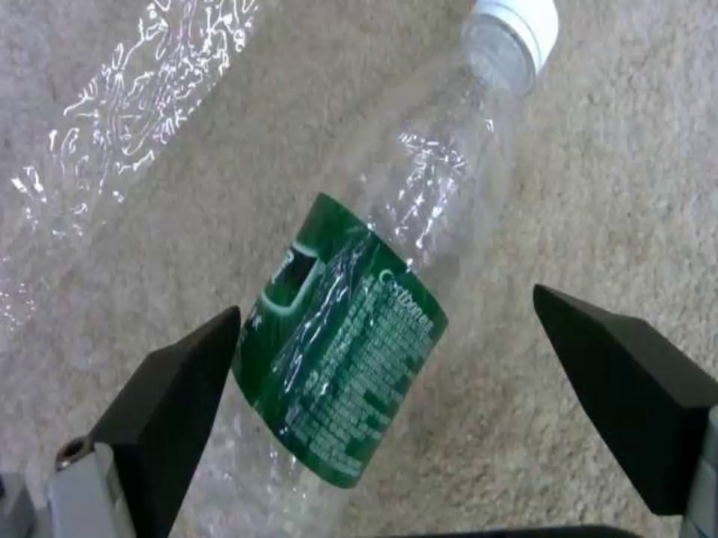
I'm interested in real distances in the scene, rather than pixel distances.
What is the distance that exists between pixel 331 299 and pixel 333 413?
0.03 metres

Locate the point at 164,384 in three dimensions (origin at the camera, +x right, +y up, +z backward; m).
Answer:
(-0.044, -0.020, -0.083)

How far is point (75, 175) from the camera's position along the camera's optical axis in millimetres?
163

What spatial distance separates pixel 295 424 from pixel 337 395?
14 millimetres

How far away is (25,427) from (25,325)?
0.03 meters

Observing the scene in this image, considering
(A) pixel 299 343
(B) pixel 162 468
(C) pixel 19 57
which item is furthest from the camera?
(C) pixel 19 57

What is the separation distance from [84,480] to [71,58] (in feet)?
0.53

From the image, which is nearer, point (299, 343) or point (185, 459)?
point (185, 459)

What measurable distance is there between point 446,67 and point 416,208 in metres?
0.05

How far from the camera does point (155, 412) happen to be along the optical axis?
0.251 ft

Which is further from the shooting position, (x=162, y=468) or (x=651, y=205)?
(x=651, y=205)

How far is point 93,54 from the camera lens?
6.41 inches

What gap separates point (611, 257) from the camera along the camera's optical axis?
6.61 inches

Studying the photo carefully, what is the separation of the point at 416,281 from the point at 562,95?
11.2cm

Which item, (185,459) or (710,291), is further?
(710,291)

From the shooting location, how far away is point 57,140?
0.535 ft

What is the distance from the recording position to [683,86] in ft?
0.55

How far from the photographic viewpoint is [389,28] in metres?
0.17

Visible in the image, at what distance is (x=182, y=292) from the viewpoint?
0.17 metres

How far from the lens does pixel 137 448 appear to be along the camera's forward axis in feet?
0.23

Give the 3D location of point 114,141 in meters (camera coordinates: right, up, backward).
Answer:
(-0.109, 0.042, -0.163)

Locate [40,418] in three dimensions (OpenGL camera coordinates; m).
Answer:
(-0.144, -0.052, -0.165)

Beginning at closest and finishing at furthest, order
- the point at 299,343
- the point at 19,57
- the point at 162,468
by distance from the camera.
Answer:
the point at 162,468 → the point at 299,343 → the point at 19,57
